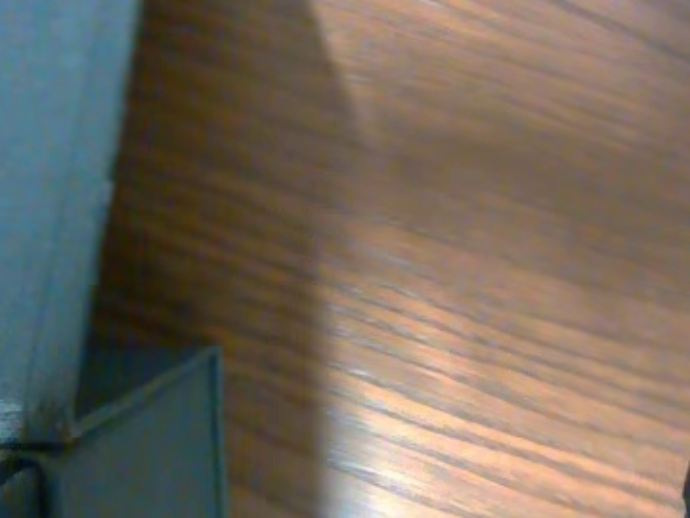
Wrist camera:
* **viewer distance to the surface at (48,505):** 8.8 cm.
* **viewer distance to the surface at (553,21):** 15.6 cm.
* **viewer distance to the surface at (157,197):** 16.3 cm.
* **viewer distance to the surface at (425,467):** 16.2 cm.
* **viewer distance to the surface at (111,339):** 16.5 cm.
* **viewer distance to the surface at (129,463):** 11.1 cm.
* **range to the surface at (350,48):** 15.9 cm.
* **the surface at (553,21) distance from the surface at (48,505):** 15.0 cm.
